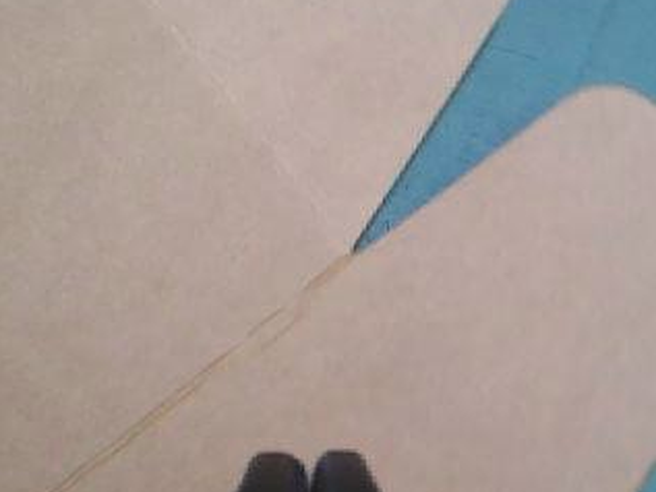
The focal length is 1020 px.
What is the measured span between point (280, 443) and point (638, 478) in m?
0.10

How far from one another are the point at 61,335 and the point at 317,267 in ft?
0.24

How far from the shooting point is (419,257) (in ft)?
0.98

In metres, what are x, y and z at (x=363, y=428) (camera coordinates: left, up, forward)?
(-0.010, -0.051, 0.283)

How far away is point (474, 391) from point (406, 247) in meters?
0.05

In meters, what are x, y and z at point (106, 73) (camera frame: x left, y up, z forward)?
(0.066, 0.051, 0.303)

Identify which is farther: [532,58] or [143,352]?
[532,58]

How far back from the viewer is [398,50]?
1.033 ft

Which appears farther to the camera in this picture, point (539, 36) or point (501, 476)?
point (539, 36)

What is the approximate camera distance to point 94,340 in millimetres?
282

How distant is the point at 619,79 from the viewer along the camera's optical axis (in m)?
0.32

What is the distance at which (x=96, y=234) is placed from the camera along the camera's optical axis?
0.951 feet

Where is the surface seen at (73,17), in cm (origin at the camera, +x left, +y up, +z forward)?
(7.7, 6.9, 30.7)

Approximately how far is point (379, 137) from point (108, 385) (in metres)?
0.11

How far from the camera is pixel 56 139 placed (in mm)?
296

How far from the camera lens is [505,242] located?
0.988 feet

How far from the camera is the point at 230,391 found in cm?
28.1

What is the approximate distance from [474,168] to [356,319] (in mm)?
59

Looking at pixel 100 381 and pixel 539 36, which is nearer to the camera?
pixel 100 381

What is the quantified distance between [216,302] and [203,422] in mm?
34

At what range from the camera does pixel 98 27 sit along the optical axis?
0.31 meters
